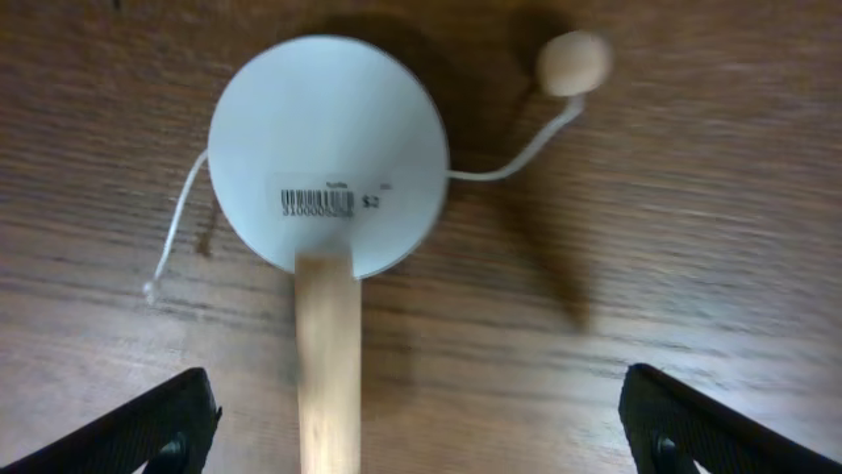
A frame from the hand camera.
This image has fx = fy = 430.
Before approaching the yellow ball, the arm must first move 3cm right and 7cm up.
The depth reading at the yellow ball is 8cm.
